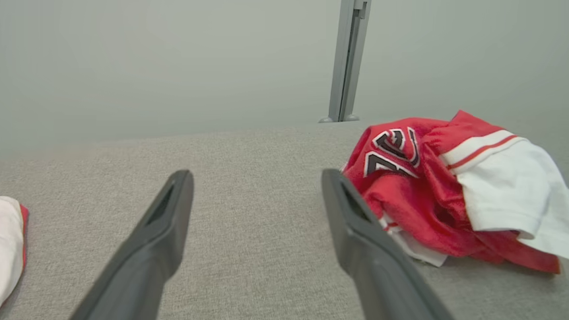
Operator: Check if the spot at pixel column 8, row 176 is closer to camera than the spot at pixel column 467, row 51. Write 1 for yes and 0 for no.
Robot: 1
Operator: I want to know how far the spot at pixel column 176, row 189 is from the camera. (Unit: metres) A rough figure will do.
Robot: 0.09 m
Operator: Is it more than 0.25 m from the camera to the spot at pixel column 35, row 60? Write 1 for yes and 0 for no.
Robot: 1
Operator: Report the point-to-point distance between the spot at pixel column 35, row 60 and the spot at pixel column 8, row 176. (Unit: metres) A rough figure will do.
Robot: 0.33 m
